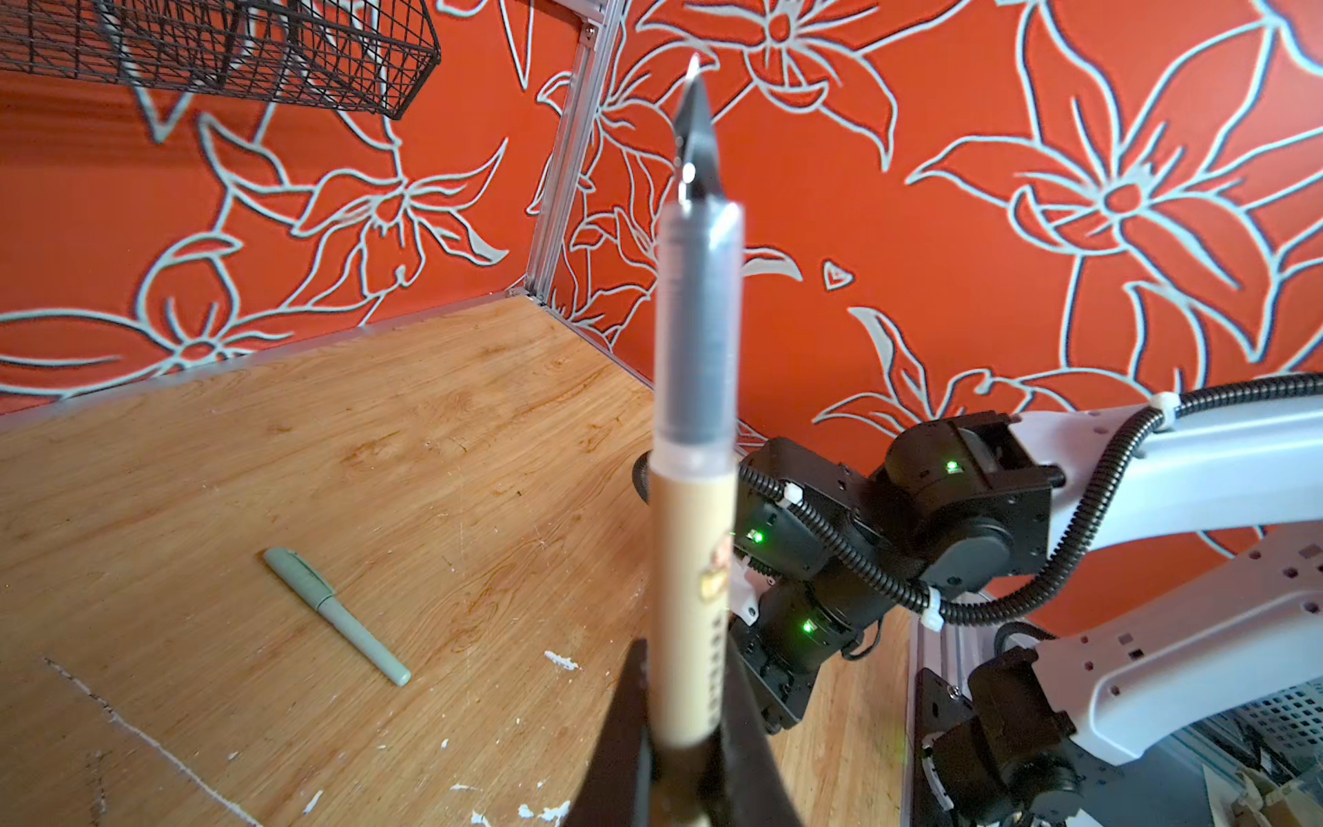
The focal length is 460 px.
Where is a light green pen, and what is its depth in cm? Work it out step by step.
Location: (286, 564)
Edges: (271, 548), (409, 679)
Size in the image = √((409 − 271)² + (679 − 548)²) = 190 px
True size ≈ 13.9 cm
Distance from the camera = focal length × true size / size in the image = 460 × 13.9 / 190 = 33.7 cm
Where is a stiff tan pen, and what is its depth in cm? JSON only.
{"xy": [700, 260], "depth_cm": 5.4}
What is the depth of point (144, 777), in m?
0.248
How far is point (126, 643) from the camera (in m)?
0.282
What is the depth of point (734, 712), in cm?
7.4
